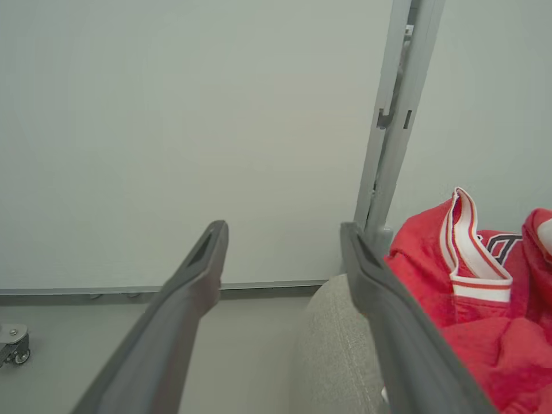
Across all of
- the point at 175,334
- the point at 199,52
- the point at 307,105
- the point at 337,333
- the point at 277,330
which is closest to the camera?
the point at 175,334

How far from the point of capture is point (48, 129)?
1.591ft

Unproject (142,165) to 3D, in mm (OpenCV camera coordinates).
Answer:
(-255, -79, 535)

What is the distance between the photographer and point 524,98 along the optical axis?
0.530 m

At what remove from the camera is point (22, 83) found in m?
0.444

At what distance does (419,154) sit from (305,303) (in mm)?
459

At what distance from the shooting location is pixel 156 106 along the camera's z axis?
1.594ft

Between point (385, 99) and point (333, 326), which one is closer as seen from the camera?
point (333, 326)

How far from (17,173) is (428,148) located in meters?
0.808

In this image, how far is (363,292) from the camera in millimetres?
83

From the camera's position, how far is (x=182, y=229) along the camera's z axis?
0.611 meters

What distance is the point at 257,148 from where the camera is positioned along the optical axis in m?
0.539

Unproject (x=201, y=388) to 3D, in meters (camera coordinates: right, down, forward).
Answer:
(-0.148, 0.363, 0.554)

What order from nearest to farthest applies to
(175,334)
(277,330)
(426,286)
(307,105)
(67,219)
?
(175,334)
(426,286)
(307,105)
(67,219)
(277,330)

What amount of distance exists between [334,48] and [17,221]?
71.3 cm

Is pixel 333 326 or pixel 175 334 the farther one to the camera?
pixel 333 326

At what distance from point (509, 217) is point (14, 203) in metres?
1.103

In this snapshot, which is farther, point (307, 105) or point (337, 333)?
point (307, 105)

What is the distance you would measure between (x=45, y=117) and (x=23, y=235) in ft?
0.922

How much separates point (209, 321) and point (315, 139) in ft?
1.632

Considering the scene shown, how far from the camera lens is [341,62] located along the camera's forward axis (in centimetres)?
48.0

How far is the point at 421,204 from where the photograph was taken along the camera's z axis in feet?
2.074

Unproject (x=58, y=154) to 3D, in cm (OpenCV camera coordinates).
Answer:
(-40.3, -9.8, 50.8)
